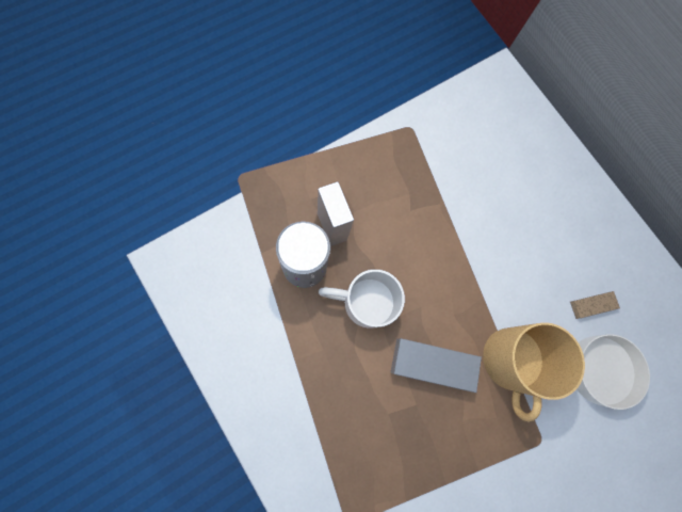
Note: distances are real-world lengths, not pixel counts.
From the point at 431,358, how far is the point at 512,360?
4.2 in
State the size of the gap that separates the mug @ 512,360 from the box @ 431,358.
0.5 in
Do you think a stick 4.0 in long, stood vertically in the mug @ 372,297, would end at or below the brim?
no
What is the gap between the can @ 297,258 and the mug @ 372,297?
0.5 in
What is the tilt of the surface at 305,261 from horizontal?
0°
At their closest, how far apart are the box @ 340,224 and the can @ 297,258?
0.6 in
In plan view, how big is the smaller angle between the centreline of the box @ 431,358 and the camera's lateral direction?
13°
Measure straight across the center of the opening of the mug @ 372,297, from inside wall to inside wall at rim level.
2.8 in
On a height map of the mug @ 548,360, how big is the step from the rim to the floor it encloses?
3.5 in
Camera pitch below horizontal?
77°
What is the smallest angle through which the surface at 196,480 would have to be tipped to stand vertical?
90°
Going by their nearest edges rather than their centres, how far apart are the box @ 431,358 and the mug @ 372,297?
1.1 in
